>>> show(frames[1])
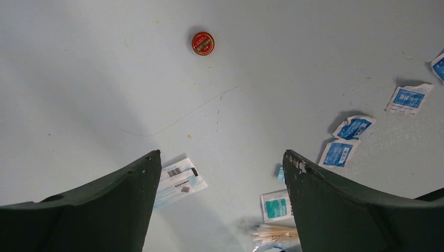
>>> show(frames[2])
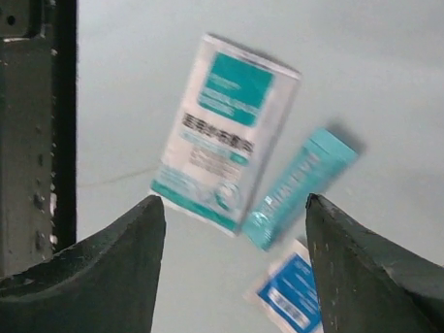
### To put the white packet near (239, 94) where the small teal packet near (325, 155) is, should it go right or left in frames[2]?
right

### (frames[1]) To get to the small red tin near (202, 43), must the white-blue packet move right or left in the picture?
left

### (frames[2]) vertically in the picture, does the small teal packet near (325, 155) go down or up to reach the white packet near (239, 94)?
up

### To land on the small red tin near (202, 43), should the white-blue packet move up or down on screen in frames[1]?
up

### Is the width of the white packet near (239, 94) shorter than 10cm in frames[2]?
yes

